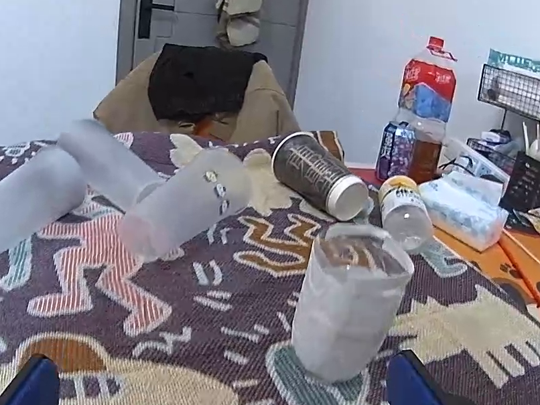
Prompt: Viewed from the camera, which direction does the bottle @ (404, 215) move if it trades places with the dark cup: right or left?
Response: Left

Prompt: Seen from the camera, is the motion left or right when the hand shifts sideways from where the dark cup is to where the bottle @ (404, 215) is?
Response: Right

